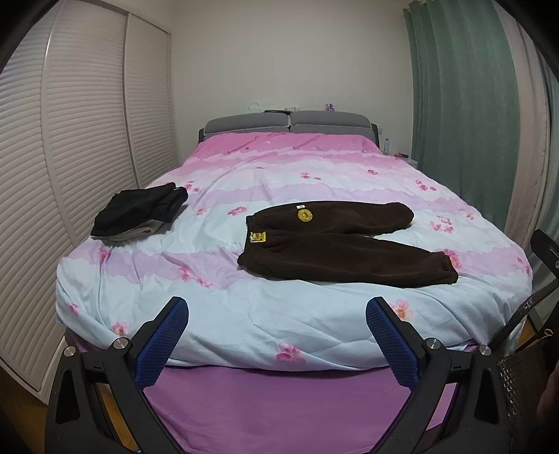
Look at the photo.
1. If you measured straight from the spot at (321, 331) to the spot at (401, 146) with a ruler, what would you get?
a: 1.34 meters
b: 5.57 meters
c: 2.73 meters
d: 0.66 meters
c
2. What is the depth value of the spot at (321, 331)?
a: 0.16 meters
b: 0.33 meters
b
3. Answer this for the image: the spot at (390, 188) closer to the camera than the spot at (377, 256)?
a: Yes
b: No
b
4. depth of the spot at (401, 146)
a: 2.20 meters
b: 0.55 meters
c: 1.10 meters
d: 0.28 meters
a
5. Between the spot at (307, 400) and the spot at (132, 171), what's the distance?
a: 4.24 meters
b: 2.01 meters
b
